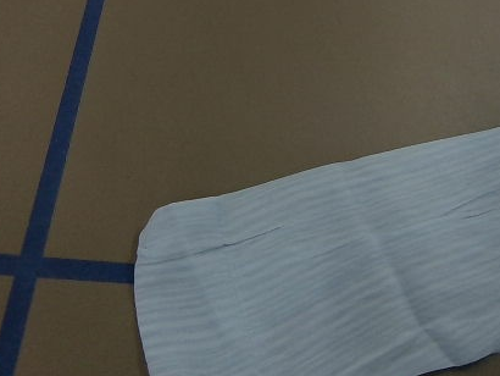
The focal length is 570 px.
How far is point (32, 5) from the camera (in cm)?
34.7
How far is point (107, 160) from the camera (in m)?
0.309
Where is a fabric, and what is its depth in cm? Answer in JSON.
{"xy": [328, 283], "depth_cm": 30.5}
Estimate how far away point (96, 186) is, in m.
0.300
